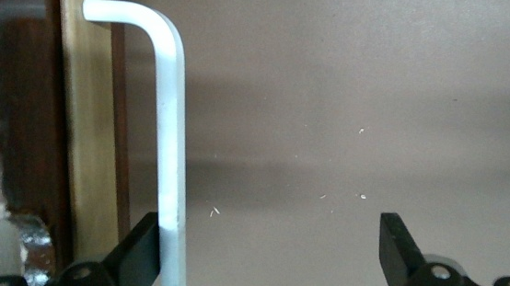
Question: L/R offset to the white U-shaped bar handle at (98, 10) from the tips in cm? A rough figure will do. Leave out the unit. Use signs: + is right.
Answer: -6

Question: Vertical offset of the white U-shaped bar handle at (98, 10) w.r.t. gripper axis, gripper frame. Use cm. A rough figure will do. Leave out the unit. Positive means up.
Answer: +10

